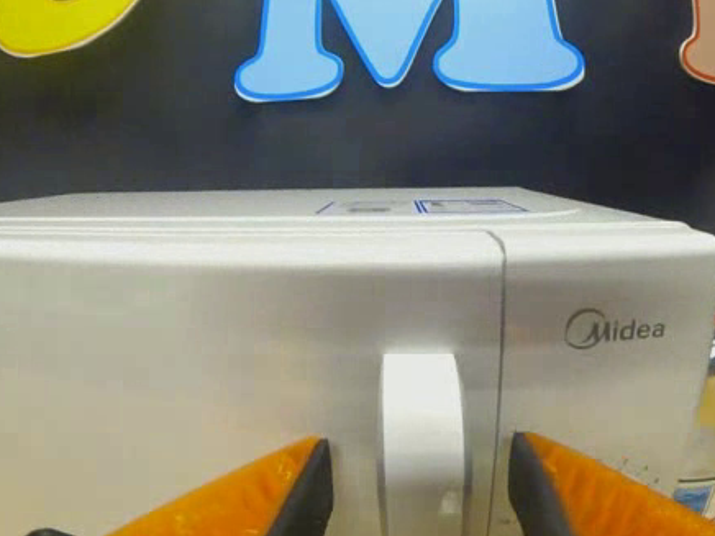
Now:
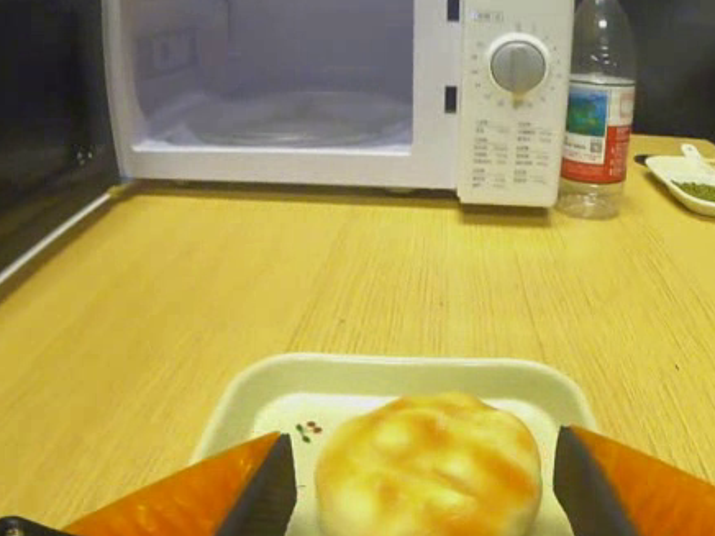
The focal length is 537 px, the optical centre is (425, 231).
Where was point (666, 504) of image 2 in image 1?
on the gripper
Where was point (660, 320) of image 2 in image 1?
out of view
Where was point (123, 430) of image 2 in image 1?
out of view
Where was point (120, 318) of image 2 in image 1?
out of view
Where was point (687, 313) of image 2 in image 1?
out of view
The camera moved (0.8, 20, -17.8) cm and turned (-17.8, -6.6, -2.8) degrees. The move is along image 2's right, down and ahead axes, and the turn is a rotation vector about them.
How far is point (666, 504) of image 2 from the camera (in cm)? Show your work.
Same point in image 1: it moves with the camera, so can't triangulate
Depth by eye ≈ 9.7 cm
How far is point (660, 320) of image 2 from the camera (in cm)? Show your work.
Same point in image 1: out of view, so can't triangulate
Depth by eye ≈ 29.5 cm
